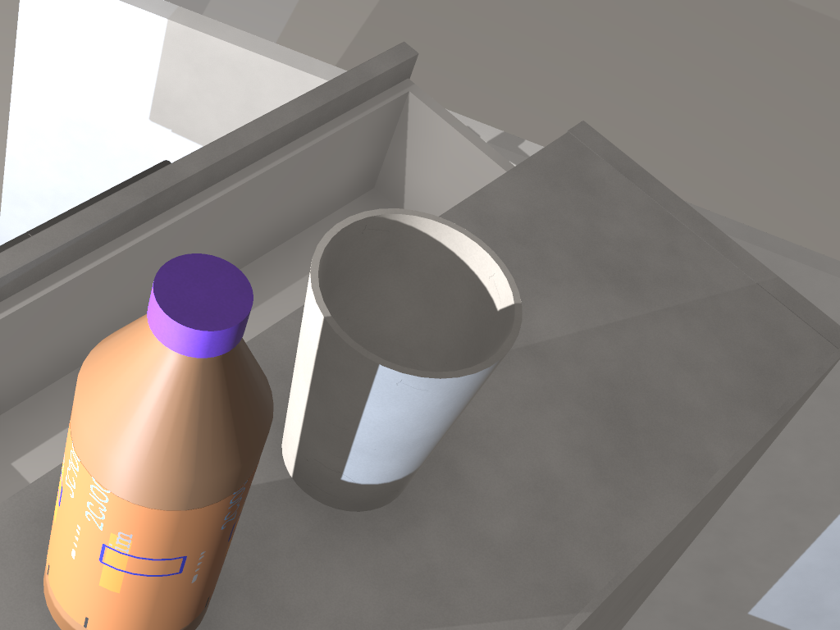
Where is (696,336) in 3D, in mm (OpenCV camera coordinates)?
(140, 11, 736)

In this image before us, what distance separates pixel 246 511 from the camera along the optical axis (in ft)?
1.96

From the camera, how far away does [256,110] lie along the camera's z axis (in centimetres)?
118.7

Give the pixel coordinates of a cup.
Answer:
(406, 319)

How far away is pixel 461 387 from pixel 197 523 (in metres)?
0.11

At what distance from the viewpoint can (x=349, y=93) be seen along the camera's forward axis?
2.663 ft

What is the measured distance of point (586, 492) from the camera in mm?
653

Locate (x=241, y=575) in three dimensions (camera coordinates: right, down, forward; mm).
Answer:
(-71, 104, 579)

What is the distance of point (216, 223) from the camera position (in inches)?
30.49

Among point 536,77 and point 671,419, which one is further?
point 536,77

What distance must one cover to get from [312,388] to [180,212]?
0.21m

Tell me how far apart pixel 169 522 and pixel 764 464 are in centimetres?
96.8

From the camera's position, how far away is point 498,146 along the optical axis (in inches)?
45.48

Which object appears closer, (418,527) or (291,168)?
(418,527)

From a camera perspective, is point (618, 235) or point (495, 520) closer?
point (495, 520)

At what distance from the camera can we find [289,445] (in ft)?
1.99

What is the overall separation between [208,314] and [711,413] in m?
0.35

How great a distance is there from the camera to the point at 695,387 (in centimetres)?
71.3
